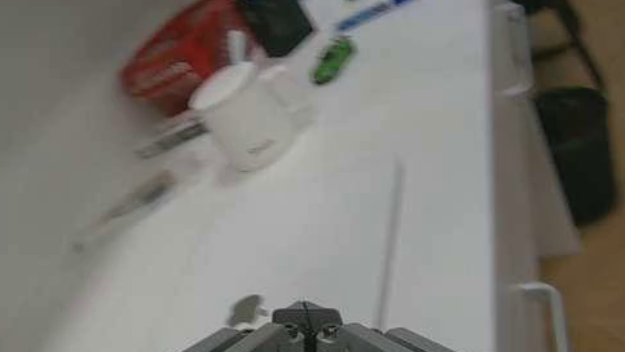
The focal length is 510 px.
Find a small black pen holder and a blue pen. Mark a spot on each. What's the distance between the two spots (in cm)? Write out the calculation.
Small black pen holder: at (273, 11), depth ~ 77.9 cm
Blue pen: at (388, 8), depth ~ 72.5 cm
Difference in the image plane ~ 16.6 cm
Depth difference = 77.9 - 72.5 = 5.4 cm
Distance = sqrt(difference in the image plane**2 + depth difference**2) = sqrt(16.6**2 + 5.4**2) = 17.5 cm
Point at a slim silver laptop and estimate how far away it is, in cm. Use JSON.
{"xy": [290, 233], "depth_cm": 44.0}
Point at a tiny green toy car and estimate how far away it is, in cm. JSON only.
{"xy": [330, 60], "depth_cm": 66.7}
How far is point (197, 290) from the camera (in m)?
0.451
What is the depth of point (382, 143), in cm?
48.6
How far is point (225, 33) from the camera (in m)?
0.857
